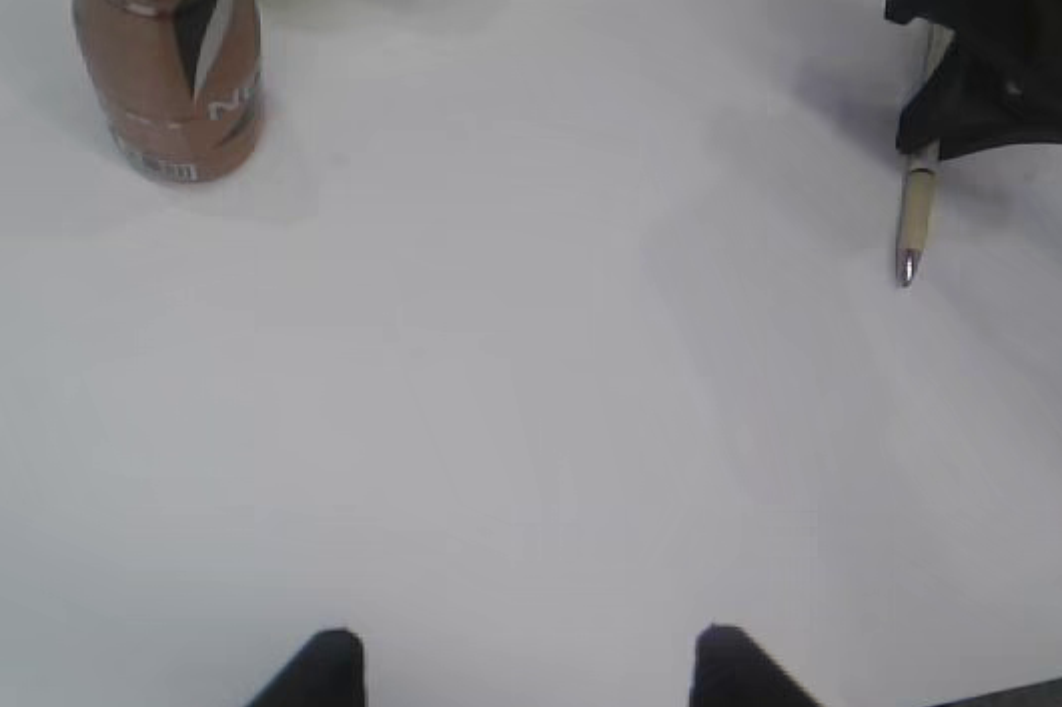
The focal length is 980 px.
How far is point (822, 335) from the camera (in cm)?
43.8
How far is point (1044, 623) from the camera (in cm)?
44.3
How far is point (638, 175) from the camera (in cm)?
42.8
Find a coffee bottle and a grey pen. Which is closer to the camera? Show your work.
Coffee bottle: at (175, 57), depth: about 29.7 cm
Grey pen: at (922, 163), depth: about 44.8 cm
Comparison: 29.7 < 44.8
Closer: coffee bottle
